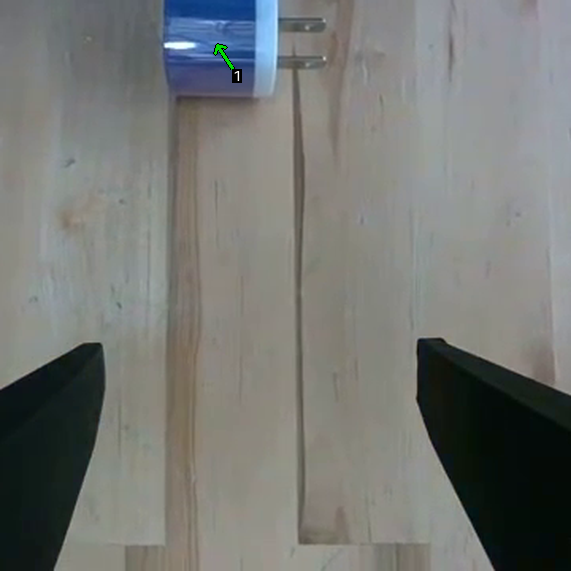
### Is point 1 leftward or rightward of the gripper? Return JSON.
{"value": "left"}

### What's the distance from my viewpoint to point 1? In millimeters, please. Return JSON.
{"value_mm": 153}

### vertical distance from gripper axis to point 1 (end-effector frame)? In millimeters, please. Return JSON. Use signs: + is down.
{"down_mm": -67}

